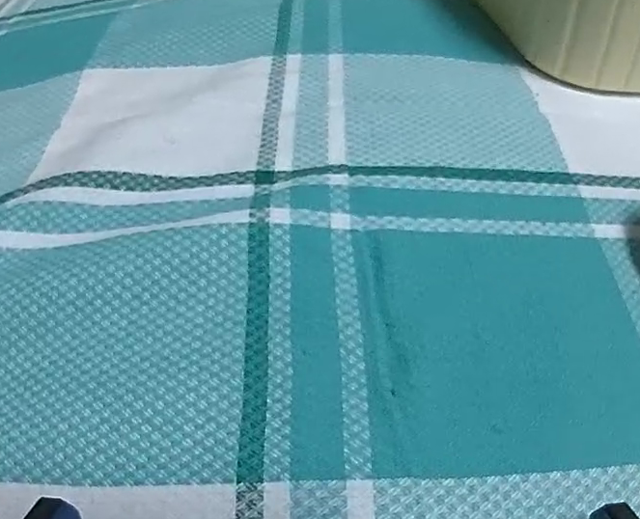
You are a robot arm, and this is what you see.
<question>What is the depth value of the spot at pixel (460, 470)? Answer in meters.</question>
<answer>~0.113 meters</answer>
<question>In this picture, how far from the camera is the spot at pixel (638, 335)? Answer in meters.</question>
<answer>~0.136 meters</answer>
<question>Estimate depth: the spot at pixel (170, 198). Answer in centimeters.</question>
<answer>~16.8 centimeters</answer>
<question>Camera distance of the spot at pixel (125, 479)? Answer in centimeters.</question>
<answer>~11.1 centimeters</answer>
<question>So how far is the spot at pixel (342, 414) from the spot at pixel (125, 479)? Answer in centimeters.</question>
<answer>~4.7 centimeters</answer>
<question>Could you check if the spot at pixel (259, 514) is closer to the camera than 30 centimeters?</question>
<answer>Yes</answer>
